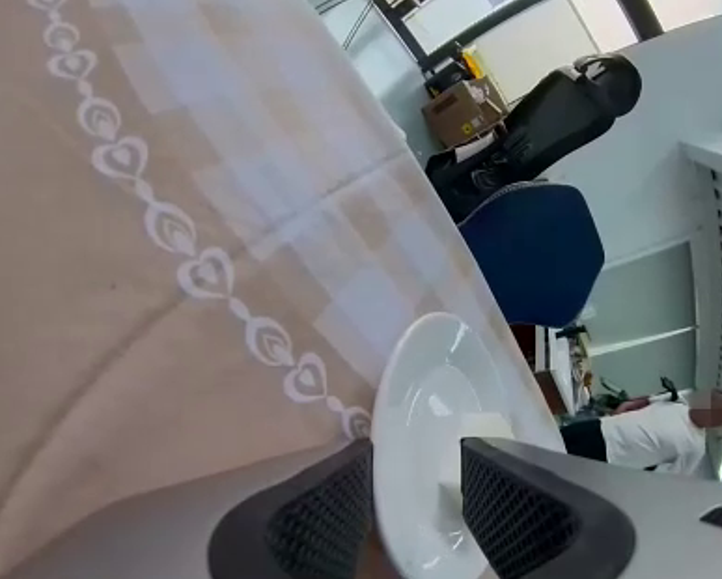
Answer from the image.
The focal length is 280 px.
pixel of the plate: x=420, y=359
